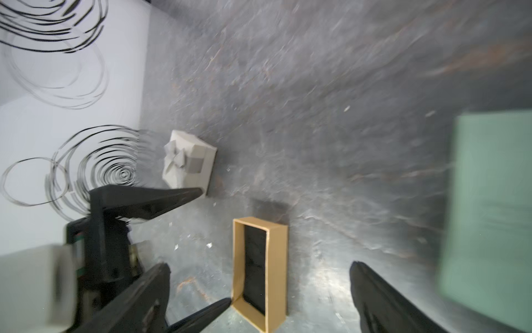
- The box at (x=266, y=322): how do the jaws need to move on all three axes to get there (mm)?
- Right: 4 millimeters, down: 81 millimeters, forward: 18 millimeters
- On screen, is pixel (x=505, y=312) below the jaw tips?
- Yes
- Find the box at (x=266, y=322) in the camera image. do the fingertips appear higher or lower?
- Higher
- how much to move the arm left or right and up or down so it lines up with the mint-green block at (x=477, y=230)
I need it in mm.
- Right: 104 millimeters, up: 21 millimeters
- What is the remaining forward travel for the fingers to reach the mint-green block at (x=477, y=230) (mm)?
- 6 millimeters
